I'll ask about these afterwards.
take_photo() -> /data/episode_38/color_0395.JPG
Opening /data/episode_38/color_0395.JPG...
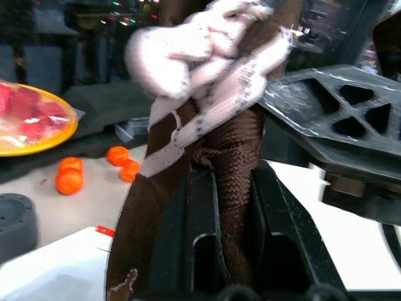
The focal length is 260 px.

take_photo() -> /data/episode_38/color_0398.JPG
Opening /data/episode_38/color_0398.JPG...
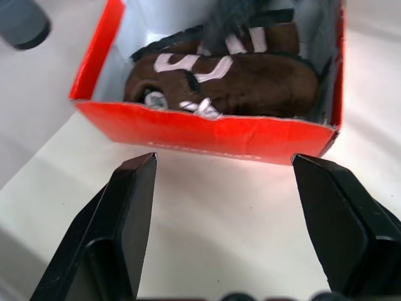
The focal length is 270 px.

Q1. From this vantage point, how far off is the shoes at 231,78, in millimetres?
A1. 213 mm

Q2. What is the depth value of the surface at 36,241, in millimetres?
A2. 263 mm

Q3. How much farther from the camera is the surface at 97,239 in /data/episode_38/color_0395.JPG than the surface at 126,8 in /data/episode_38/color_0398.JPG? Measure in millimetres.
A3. 84 mm

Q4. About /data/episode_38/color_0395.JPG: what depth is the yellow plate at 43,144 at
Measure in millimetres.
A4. 361 mm

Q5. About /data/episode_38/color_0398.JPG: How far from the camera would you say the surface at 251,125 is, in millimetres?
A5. 184 mm

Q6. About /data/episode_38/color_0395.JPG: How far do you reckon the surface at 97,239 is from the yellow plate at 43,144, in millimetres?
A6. 151 mm

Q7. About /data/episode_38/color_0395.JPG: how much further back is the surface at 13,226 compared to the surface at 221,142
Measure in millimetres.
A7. 217 mm

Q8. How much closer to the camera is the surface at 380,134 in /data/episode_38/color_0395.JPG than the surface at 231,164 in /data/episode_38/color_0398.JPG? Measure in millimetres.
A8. 185 mm

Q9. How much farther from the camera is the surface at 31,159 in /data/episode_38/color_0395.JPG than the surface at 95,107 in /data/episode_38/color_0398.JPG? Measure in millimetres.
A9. 182 mm

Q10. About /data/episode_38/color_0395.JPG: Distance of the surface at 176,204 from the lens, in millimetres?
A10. 70 mm

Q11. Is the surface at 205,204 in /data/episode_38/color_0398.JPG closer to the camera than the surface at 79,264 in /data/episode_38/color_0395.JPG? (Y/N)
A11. Y

